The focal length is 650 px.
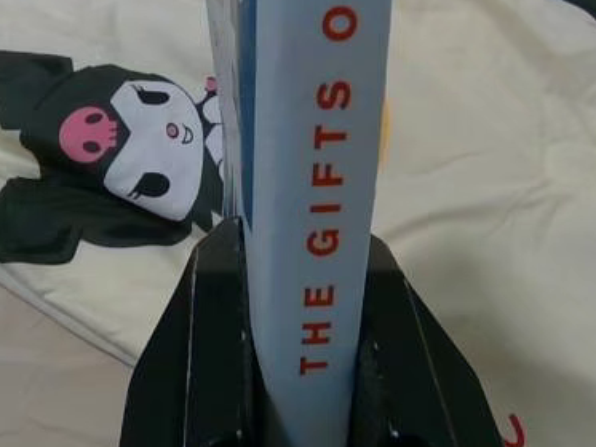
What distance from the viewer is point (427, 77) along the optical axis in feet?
1.393

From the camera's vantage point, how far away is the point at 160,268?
0.385 metres

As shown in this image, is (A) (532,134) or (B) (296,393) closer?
(B) (296,393)

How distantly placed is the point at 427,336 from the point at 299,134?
2.8 centimetres

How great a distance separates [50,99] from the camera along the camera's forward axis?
410 millimetres

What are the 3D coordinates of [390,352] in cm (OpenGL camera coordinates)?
(0.9, -1.3, -7.2)

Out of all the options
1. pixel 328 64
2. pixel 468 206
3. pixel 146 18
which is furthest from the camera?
pixel 146 18

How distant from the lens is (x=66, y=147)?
1.306 feet

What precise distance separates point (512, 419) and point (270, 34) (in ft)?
1.094

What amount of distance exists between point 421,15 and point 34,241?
0.291m

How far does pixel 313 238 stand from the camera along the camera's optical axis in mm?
65

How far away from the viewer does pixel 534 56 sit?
0.435 metres

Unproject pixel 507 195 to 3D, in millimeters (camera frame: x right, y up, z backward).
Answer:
(118, 16, -393)

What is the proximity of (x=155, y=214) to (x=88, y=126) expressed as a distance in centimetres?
7.0

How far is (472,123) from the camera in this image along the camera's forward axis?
413mm

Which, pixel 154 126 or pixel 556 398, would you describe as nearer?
pixel 556 398

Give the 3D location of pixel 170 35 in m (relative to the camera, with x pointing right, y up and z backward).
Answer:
(-0.086, 0.126, -0.432)

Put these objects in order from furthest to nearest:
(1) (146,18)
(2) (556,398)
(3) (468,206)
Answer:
(1) (146,18), (3) (468,206), (2) (556,398)

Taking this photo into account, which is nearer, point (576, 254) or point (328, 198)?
point (328, 198)

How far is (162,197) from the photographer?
15.41 inches

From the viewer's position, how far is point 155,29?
0.434m

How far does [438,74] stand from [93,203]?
0.767 ft

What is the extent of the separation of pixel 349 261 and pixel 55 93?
1.284 feet
